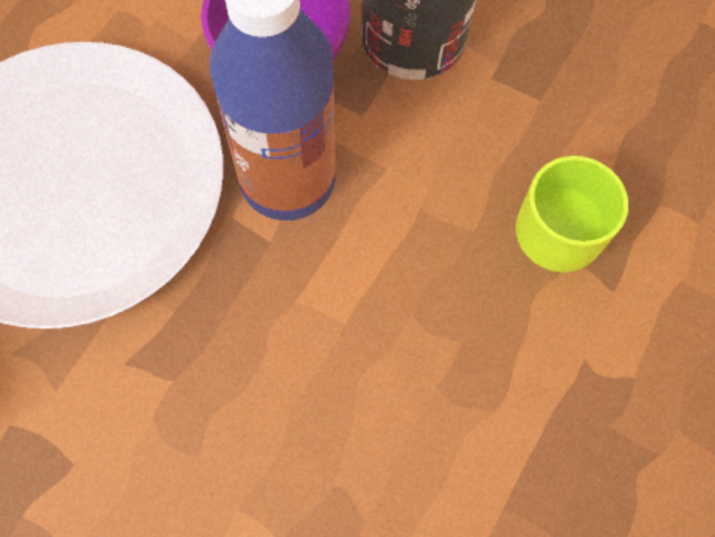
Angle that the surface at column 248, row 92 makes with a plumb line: 24°
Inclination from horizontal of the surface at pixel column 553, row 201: 0°
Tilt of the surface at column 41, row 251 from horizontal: 0°
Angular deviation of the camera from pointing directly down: 20°
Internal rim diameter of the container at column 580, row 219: 5 centimeters
